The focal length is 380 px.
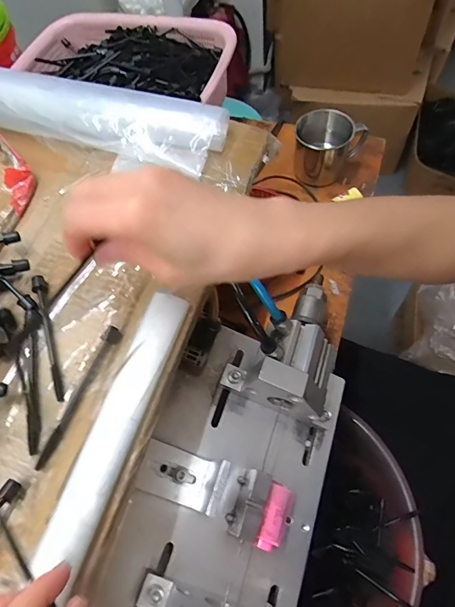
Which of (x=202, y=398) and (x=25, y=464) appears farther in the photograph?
(x=202, y=398)

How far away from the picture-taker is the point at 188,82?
0.474 meters

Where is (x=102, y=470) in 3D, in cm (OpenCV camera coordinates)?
(-7.4, 9.9, 22.2)

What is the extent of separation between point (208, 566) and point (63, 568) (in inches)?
5.98

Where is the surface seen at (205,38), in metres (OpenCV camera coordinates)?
(-0.033, -0.392, 0.556)

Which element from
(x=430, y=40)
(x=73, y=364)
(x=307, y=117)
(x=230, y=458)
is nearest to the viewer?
(x=73, y=364)

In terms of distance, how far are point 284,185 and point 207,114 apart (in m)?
0.194

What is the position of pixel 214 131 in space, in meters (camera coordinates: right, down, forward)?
(-0.012, -0.158, 0.345)

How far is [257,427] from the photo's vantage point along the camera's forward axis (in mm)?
339

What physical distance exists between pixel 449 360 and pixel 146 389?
0.624 m

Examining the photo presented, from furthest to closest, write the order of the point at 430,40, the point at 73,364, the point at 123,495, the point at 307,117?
1. the point at 430,40
2. the point at 307,117
3. the point at 73,364
4. the point at 123,495

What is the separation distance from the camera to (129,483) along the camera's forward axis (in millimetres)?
234

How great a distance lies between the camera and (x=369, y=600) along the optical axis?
0.486 meters

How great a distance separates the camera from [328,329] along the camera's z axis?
16.52 inches

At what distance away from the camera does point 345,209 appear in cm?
24.9

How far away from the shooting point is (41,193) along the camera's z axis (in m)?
0.342

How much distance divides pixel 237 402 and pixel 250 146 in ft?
0.797

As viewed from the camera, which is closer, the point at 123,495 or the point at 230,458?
the point at 123,495

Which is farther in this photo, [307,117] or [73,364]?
[307,117]

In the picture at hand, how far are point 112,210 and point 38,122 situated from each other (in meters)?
0.232

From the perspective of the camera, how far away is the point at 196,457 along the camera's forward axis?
1.029ft

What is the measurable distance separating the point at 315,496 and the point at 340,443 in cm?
24.1

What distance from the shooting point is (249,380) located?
0.343 meters
